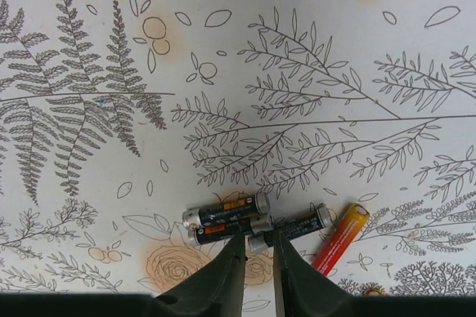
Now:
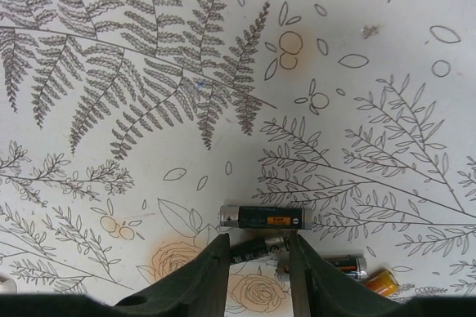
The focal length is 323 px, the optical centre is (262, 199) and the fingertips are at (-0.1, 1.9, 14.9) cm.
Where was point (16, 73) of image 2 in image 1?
out of view
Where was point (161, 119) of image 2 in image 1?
[87, 146]
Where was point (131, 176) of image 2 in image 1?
[91, 205]
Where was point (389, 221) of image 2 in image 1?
[331, 155]
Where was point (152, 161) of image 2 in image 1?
[100, 186]
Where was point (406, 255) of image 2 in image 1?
[365, 182]
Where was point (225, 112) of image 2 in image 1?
[134, 117]
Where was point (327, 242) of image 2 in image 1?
[285, 198]
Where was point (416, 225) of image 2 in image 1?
[359, 149]
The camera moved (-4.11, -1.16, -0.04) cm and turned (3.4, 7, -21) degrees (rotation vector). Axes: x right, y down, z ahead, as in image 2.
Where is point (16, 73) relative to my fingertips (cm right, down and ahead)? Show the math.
Same point in image 1: out of view, so can't triangulate
Estimated depth ≈ 13.8 cm
Right of the camera ≈ -10.7 cm
Down from the camera ≈ -5.5 cm
Offset = (right, down, depth) − fingertips = (-10.7, -5.5, 13.8) − (-0.1, 1.9, 14.9) = (-10.6, -7.4, -1.1) cm
Would the fingertips close on that exact spot? no
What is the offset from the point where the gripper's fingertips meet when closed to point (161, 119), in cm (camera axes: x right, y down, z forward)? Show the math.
Same point in image 1: (87, 146)
Lens distortion: small
Without the rotation = (87, 146) rotated by (-3.4, -7, 21) degrees = (66, 92)
Parallax in x = 66 − 161 = -95 px
Pixels from centre = 66 − 262 = -196 px
Depth = (focal length × move right − pixels from centre × move ahead) / parallax = (323 × (-4.11) − (-196) × (-0.04)) / (-95) = (-1327.53 − 7.84) / (-95) = -1335.37 / (-95) = 14.1 cm
Right of the camera = (x − centre x) × depth / focal length = (161 − 262) × 14.1 / 323 = -4.4 cm
Down from the camera = (y − centre y) × depth / focal length = (119 − 199) × 14.1 / 323 = -3.5 cm
Offset = (right, down, depth) − fingertips = (-4.4, -3.5, 14.1) − (-0.1, 1.9, 14.9) = (-4.3, -5.4, -0.8) cm
Would the fingertips close on that exact spot? no
